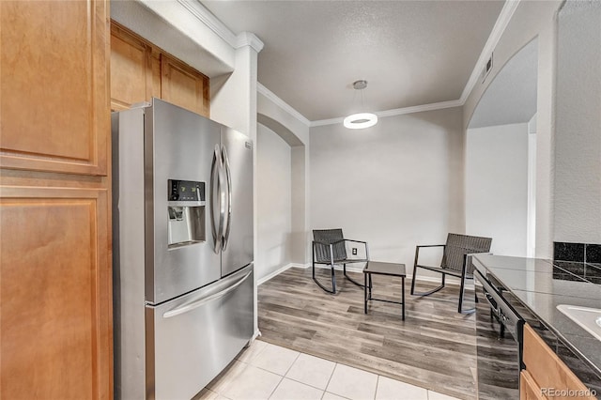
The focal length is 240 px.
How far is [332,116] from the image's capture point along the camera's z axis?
4.27 m

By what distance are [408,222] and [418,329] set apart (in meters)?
1.90

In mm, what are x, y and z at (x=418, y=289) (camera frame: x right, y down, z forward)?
(1691, 1287, 3428)

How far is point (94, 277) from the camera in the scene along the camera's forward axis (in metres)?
1.10

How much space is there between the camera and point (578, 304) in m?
0.82

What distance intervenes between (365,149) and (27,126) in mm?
3995

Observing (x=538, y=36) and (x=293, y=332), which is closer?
(x=538, y=36)

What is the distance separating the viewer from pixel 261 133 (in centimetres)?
381

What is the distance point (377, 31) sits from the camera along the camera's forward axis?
82.9 inches

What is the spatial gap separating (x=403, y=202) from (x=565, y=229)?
2736 millimetres

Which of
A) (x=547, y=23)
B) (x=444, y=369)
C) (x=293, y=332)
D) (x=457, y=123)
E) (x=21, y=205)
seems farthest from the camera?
(x=457, y=123)

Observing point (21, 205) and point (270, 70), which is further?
point (270, 70)

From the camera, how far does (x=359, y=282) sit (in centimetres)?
371

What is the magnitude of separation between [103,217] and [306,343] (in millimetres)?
1842

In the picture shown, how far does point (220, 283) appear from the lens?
1628 mm

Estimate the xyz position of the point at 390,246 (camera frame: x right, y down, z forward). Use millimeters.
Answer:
(1510, 783, 4023)

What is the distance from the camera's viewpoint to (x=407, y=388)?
1623 millimetres

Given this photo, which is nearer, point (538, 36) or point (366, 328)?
point (538, 36)

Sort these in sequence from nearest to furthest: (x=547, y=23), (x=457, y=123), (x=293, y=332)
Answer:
(x=547, y=23), (x=293, y=332), (x=457, y=123)

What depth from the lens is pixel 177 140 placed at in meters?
1.35

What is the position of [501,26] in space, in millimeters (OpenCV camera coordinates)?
(1648, -1418, 1955)

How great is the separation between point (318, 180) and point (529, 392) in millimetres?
3933

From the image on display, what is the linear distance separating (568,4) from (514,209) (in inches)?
112
